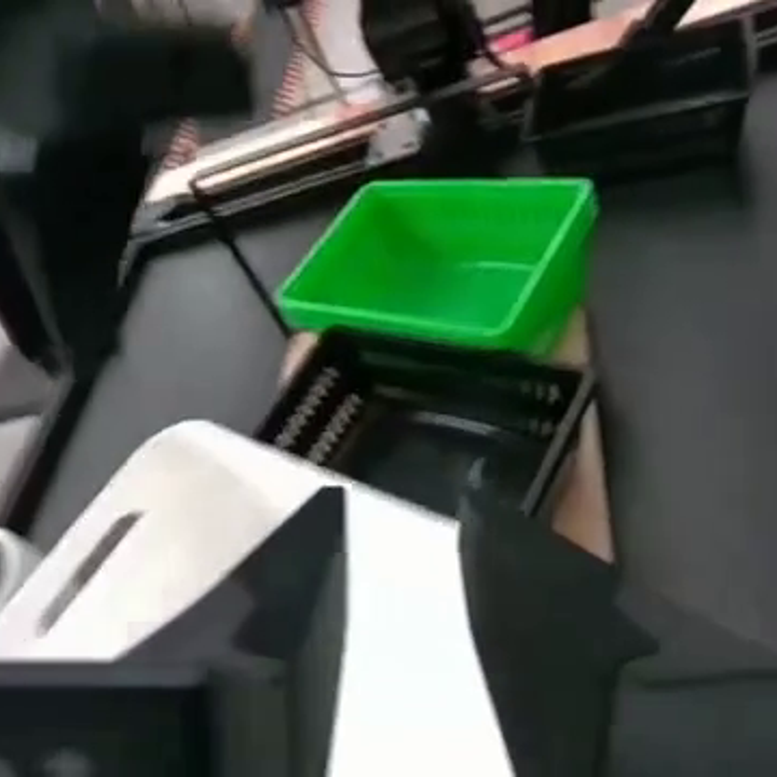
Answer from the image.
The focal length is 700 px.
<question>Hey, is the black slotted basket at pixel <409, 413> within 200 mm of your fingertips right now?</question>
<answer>No</answer>
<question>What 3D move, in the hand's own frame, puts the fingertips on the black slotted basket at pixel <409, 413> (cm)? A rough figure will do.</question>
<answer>In the end effector's own frame, reaching the black slotted basket at pixel <409, 413> takes a move of 3 cm to the right, 9 cm down and 28 cm forward.</answer>
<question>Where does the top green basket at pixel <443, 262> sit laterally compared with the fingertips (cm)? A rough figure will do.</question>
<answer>For the top green basket at pixel <443, 262>: 6 cm to the right.</answer>
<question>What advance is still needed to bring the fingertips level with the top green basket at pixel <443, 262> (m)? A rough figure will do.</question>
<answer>I'd say 0.37 m.</answer>
